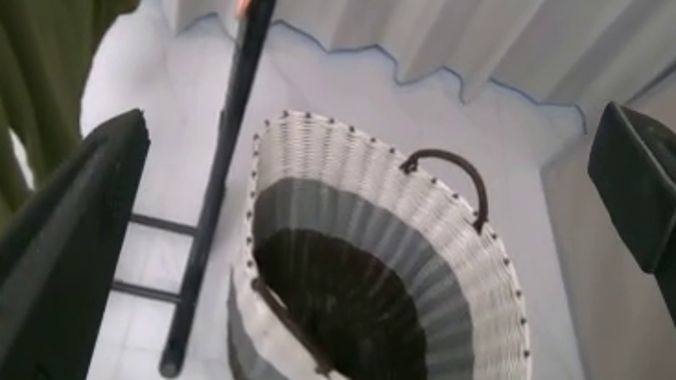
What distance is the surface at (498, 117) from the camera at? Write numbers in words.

One hundred sixty centimetres.

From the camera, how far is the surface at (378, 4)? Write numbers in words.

One hundred forty centimetres.

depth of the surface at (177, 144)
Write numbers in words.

One hundred twenty-nine centimetres.

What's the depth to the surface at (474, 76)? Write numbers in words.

One hundred fifty-two centimetres.

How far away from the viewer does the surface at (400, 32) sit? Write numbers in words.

One hundred forty-six centimetres.

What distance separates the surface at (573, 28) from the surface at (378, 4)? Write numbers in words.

Forty-six centimetres.

